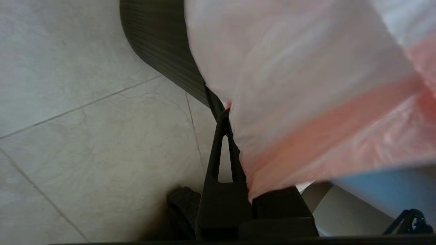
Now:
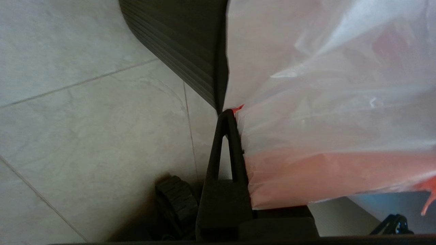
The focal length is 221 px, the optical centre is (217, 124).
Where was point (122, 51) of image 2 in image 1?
[129, 71]
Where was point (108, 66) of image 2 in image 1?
[117, 86]
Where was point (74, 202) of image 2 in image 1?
[91, 217]
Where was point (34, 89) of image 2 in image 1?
[53, 110]
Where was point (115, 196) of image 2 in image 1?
[130, 210]
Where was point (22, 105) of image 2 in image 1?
[43, 126]
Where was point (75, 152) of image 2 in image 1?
[90, 168]
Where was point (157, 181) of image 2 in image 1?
[168, 193]
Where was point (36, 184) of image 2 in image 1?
[56, 200]
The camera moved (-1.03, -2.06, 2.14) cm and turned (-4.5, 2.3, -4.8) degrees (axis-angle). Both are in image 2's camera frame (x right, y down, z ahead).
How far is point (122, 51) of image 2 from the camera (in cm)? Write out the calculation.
In image 1: (129, 71)
Lens distortion: small
Without the rotation = (129, 71) rotated by (4.5, -2.3, 4.8) degrees = (122, 43)
Disparity in y = 43 - 51 = -8 px, too small to triangulate
Depth by eye: about 34.4 cm
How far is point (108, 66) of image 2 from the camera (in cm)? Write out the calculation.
In image 1: (117, 86)
Lens distortion: small
Without the rotation = (117, 86) rotated by (4.5, -2.3, 4.8) degrees = (109, 58)
Disparity in y = 58 - 66 = -8 px, too small to triangulate
Depth by eye: about 34.2 cm
